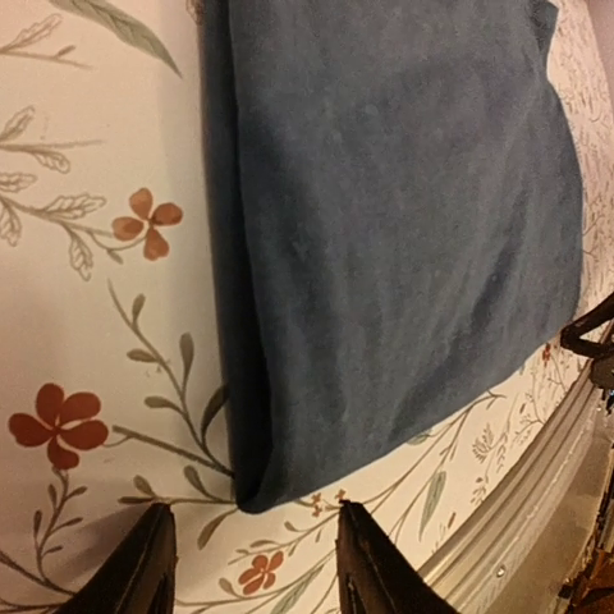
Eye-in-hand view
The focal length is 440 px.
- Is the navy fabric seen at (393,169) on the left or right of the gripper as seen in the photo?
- The navy fabric seen at (393,169) lies to the gripper's right.
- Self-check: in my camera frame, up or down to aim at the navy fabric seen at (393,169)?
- For the jaws to point directly at the navy fabric seen at (393,169), the camera frame direction is up.
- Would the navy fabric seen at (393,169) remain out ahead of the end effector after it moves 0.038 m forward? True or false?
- True.
